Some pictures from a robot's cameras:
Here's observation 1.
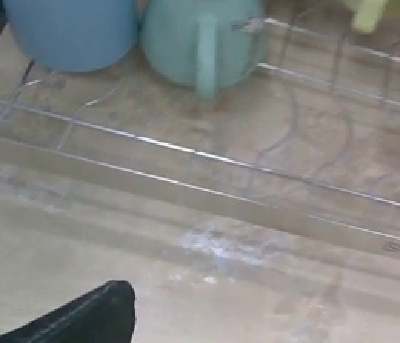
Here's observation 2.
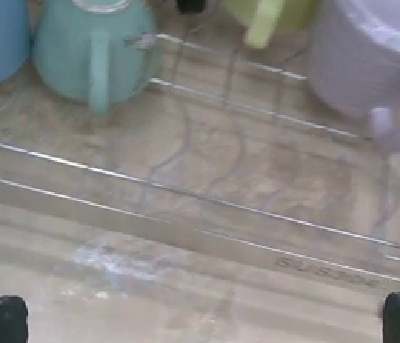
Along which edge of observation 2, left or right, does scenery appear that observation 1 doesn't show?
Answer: right
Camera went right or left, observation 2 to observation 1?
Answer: left
